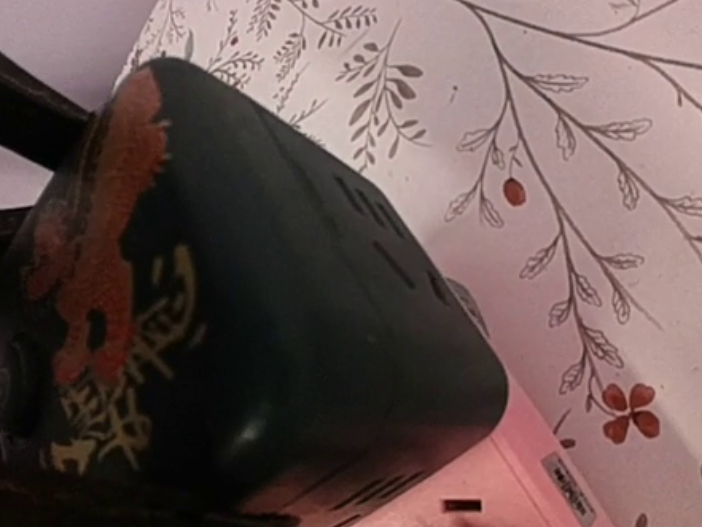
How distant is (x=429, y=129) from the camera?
0.520 feet

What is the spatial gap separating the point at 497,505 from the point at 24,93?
4.03 inches

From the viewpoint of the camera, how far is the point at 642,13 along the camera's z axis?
4.58 inches

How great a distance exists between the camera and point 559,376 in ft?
0.393

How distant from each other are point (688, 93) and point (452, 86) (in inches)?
2.73

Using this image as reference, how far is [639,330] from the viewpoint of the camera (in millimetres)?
108

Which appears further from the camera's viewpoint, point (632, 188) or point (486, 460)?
point (632, 188)

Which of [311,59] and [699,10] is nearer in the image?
[699,10]

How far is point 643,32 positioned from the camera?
0.379ft

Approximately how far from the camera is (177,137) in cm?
5.5

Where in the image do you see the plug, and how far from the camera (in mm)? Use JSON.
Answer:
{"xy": [234, 308], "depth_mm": 44}

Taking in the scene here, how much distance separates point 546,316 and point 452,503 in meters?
0.055

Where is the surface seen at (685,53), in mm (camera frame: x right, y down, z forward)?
(79, -53, 108)

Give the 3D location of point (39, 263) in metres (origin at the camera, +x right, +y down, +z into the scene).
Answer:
(-0.043, -0.001, 0.067)

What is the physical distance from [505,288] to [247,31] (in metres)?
0.184

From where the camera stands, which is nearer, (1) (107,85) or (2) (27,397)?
(2) (27,397)

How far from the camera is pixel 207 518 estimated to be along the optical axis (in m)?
0.045

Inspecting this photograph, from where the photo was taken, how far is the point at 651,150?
4.40 inches
